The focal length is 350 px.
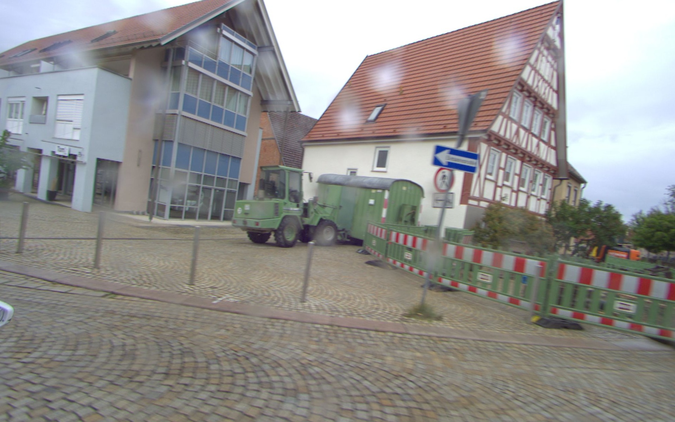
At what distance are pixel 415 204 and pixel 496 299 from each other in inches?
302

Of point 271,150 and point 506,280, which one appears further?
point 271,150

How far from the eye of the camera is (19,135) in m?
23.6

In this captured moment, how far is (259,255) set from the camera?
368 inches

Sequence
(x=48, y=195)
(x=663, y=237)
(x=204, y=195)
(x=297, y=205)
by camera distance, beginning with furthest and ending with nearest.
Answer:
1. (x=663, y=237)
2. (x=204, y=195)
3. (x=48, y=195)
4. (x=297, y=205)

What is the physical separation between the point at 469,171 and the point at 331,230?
8070 mm

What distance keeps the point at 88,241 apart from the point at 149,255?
2280 mm

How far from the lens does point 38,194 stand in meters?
23.6

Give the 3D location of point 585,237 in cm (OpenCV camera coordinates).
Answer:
(1116, 74, 1572)

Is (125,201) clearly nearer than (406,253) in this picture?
No

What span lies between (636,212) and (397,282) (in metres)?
46.3

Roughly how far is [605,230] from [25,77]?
34.9 metres

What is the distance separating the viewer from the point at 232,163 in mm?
23818

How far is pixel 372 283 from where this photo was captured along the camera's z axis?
7266mm

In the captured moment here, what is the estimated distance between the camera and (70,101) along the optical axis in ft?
64.9

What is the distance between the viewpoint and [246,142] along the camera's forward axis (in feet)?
89.9

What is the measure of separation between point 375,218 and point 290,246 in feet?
11.4

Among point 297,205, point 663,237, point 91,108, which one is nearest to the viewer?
point 297,205

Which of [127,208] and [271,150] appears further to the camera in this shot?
[271,150]

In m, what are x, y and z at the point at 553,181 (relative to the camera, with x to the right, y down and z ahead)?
(12.26, -2.15, 19.84)

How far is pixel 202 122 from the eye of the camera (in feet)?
69.4

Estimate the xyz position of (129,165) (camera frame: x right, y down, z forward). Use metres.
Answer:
(-12.12, -3.07, 20.11)

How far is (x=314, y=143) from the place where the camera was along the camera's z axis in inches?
844
